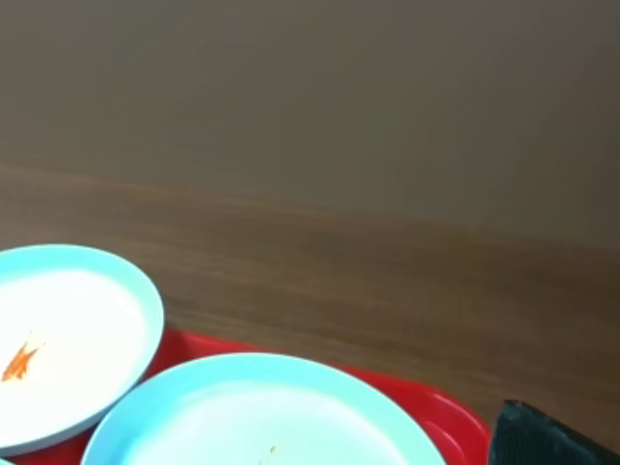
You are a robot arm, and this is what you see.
How much distance separates the camera from pixel (389, 86)? Depth: 57cm.
Who's farther from the camera here, pixel (67, 164) or pixel (564, 0)? My answer is pixel (67, 164).
Give me the range from the camera to pixel (306, 69). 57cm from the camera.
At what distance from the camera does pixel (211, 130) appear? Its depth is about 61cm.
